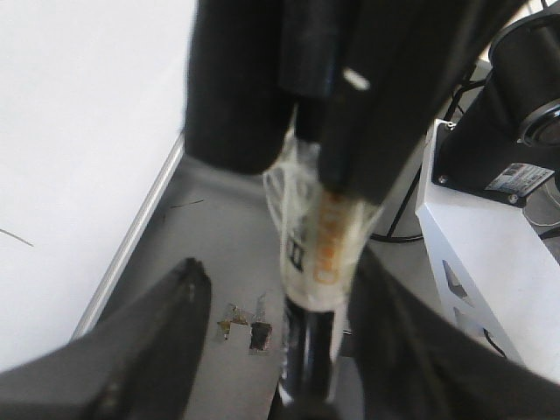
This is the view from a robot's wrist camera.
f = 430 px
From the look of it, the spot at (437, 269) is 465 millimetres from the camera.
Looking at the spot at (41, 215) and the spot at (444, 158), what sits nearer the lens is the spot at (41, 215).
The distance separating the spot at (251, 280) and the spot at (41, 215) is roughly 816 millimetres.
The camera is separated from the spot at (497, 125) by 370 millimetres.
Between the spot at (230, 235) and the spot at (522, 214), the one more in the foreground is the spot at (522, 214).
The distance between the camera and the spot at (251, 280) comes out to 1145 millimetres.
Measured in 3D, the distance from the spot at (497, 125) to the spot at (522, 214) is 119 millimetres.
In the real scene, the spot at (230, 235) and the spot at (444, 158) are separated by 842 millimetres, point to point.
